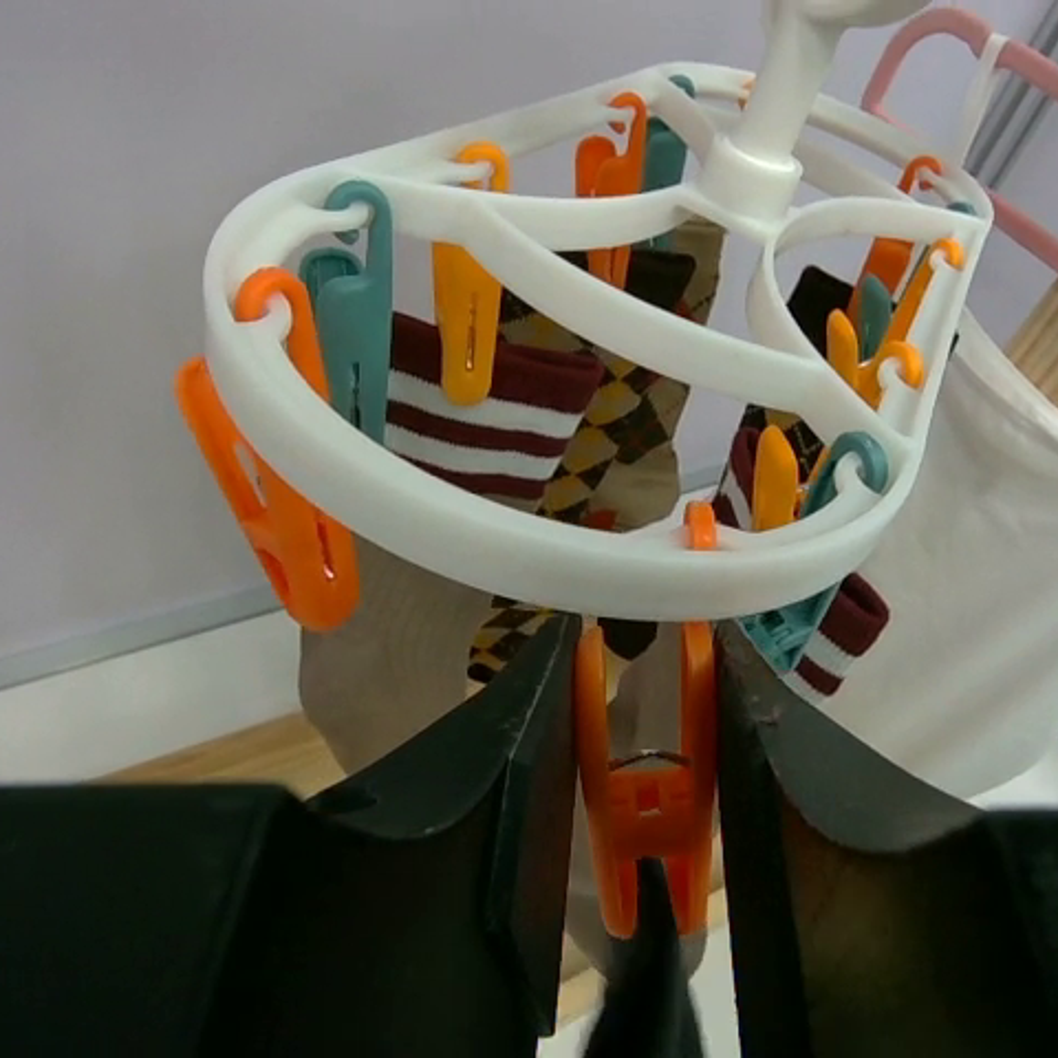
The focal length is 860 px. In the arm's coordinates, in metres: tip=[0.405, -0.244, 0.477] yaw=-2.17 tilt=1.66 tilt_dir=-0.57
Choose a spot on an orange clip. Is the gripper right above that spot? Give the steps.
Orange clip: at (642, 805)
Spot straight below the gripper: (640, 640)
Offset right in the picture ≈ 0.001 m
Offset up in the picture ≈ -0.028 m
Picture right, in the arm's axes = (cos(yaw), sin(yaw)) = (cos(-2.17), sin(-2.17)) = (-0.564, -0.826)
Picture up, in the arm's axes = (-sin(yaw), cos(yaw)) = (0.826, -0.564)
Move = offset right × picture right + offset up × picture up = 0.001 × (-0.564, -0.826) + (-0.028) × (0.826, -0.564) = (-0.024, 0.015) m
Target = tip + move = (0.405, -0.244) + (-0.024, 0.015) = (0.381, -0.229) m
Distance to move = √((-0.024)² + 0.015²) = 0.028 m
Lined up (within 0.02 m)? 0.028 ≥ 0.02, so no
